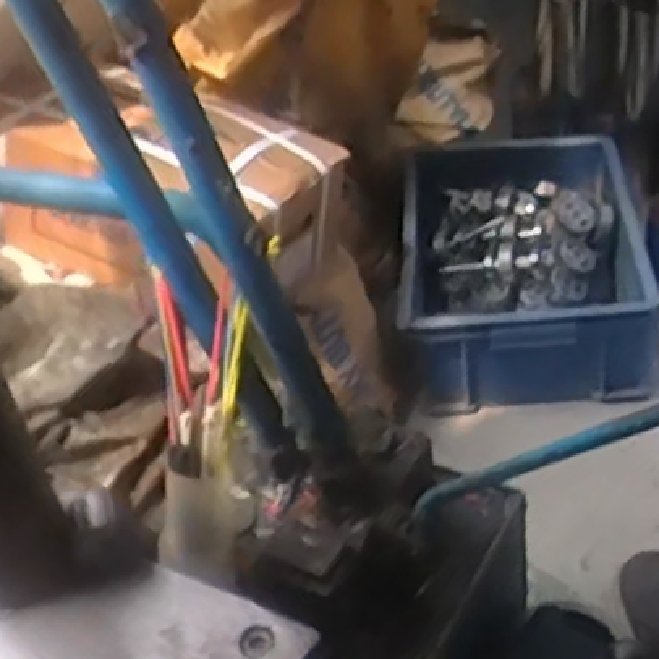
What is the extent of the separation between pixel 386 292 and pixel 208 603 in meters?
0.783

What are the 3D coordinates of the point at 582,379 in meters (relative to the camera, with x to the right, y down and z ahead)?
(0.295, 0.059, 1.264)

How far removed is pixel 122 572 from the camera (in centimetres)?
63.1

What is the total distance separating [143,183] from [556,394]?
740 millimetres

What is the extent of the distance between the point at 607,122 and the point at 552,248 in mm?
240

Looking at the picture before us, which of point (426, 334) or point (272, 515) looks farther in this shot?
point (426, 334)

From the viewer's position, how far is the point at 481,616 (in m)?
0.828

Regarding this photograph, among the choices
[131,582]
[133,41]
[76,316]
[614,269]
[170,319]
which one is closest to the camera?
[133,41]

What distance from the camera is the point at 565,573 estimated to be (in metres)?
1.117

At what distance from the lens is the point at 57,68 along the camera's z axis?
0.620 metres

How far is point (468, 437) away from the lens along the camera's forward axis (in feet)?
4.213

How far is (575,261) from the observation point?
1340 millimetres

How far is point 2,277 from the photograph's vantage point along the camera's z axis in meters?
1.131

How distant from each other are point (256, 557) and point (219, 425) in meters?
0.099

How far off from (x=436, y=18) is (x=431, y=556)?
0.962 m

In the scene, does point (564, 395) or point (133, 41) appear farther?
point (564, 395)

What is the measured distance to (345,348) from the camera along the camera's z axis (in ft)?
3.919

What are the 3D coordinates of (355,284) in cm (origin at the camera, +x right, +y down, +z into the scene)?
(2.9, -4.9, 120.1)

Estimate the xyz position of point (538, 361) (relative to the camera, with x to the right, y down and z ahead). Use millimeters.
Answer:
(243, 38, 1262)

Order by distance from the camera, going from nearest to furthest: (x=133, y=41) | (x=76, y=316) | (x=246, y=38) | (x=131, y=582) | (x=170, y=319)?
(x=133, y=41) → (x=131, y=582) → (x=170, y=319) → (x=76, y=316) → (x=246, y=38)

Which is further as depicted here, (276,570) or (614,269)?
(614,269)

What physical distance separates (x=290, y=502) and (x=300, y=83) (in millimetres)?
625

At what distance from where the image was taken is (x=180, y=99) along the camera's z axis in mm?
594
